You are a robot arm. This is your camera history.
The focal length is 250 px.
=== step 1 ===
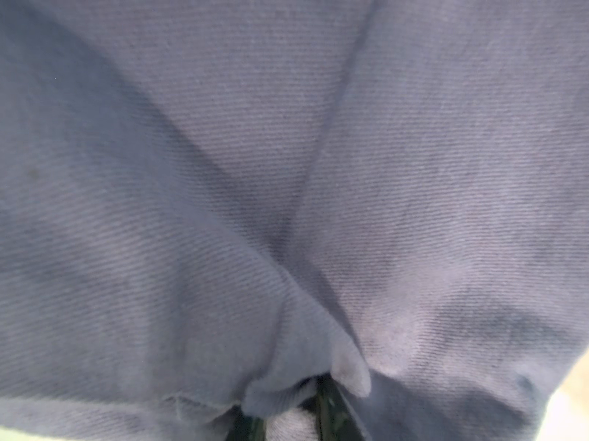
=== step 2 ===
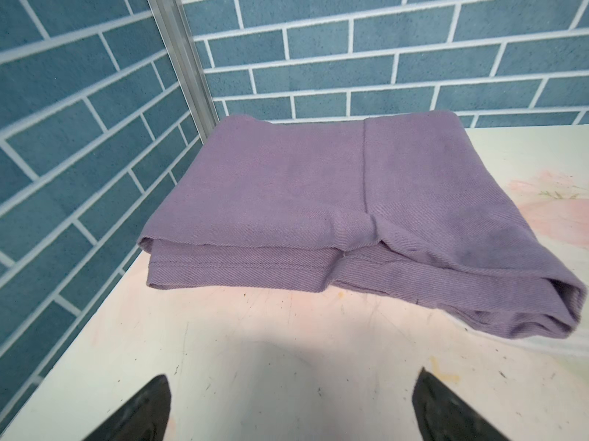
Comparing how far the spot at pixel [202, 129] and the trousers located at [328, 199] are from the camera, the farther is the spot at pixel [202, 129].
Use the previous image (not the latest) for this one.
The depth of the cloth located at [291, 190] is 0.08 meters.
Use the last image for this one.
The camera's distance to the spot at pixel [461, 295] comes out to 0.17 meters.
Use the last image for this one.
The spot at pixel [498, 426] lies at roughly 0.13 meters from the camera.
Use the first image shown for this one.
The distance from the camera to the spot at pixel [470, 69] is 0.07 meters.
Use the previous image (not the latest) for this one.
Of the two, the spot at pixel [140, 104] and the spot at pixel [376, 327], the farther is the spot at pixel [376, 327].
